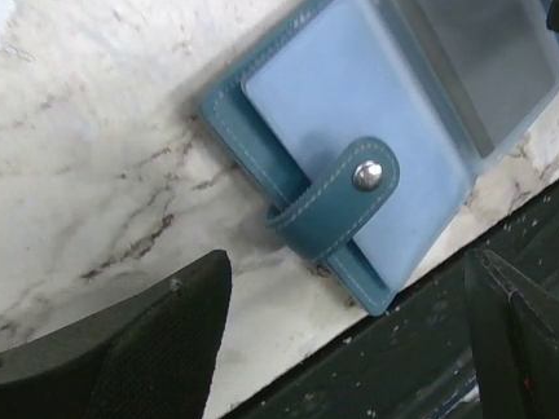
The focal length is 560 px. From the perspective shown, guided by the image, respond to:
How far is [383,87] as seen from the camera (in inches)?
7.56

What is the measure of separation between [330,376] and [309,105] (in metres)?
0.106

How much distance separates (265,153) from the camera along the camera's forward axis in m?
0.178

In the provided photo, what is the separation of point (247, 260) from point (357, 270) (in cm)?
3.9

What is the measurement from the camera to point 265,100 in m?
0.172

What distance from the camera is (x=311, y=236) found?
173 millimetres

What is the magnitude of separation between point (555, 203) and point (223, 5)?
191 mm

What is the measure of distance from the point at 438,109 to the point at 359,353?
101 millimetres

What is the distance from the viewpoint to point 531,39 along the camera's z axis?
0.726 ft

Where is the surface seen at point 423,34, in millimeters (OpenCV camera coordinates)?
(52, -64, 196)

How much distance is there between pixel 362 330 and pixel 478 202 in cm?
7.6

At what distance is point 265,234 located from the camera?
19.4cm

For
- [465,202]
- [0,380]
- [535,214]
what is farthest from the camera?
[535,214]

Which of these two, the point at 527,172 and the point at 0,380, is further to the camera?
the point at 527,172

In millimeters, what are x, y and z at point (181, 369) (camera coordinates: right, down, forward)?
(-18, 31, 114)

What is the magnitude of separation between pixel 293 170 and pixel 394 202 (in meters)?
0.043

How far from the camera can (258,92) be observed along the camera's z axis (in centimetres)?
17.0

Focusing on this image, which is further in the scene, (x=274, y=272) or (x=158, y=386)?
(x=274, y=272)

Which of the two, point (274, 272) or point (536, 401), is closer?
point (536, 401)

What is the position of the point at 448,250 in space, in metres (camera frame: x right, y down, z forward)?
(0.073, 0.018, 0.235)

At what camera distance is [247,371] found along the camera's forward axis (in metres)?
0.200

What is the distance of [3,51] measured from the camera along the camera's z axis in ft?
0.500

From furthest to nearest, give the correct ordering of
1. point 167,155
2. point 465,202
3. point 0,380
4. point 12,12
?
point 465,202
point 167,155
point 12,12
point 0,380
